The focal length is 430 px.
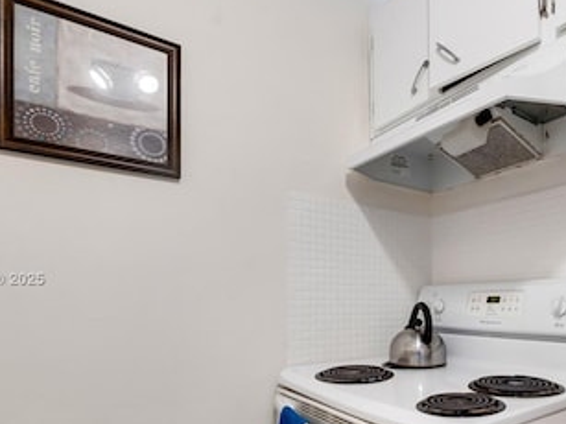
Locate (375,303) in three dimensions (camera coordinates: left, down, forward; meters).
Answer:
(-0.36, 0.36, 1.63)

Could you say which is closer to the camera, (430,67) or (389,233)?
(430,67)

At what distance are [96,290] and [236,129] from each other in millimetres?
621

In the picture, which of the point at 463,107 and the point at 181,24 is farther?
the point at 181,24

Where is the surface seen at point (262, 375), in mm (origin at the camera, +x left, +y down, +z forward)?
(55, 527, 1390)

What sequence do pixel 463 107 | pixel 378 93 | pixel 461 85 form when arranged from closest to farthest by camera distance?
pixel 463 107, pixel 461 85, pixel 378 93

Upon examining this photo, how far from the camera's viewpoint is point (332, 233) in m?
1.59

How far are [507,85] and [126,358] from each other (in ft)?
3.93

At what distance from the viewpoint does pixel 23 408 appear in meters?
1.15

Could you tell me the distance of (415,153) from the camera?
1653mm

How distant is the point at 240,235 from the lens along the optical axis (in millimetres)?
1453

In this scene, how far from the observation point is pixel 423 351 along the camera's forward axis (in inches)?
52.2

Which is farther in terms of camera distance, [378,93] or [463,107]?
[378,93]

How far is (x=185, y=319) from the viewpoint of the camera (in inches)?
52.5

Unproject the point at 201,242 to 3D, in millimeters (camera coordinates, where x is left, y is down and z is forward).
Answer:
(217, 103, 1399)

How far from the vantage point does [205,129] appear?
4.81 ft

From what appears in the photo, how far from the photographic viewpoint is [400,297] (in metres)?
1.69

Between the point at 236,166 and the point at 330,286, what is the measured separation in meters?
0.51

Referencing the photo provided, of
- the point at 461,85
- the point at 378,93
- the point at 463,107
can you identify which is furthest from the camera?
the point at 378,93

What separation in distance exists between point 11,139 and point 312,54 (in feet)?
3.08

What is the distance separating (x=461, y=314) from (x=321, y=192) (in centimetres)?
68

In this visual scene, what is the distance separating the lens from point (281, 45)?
5.37 feet

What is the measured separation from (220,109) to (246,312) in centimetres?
63
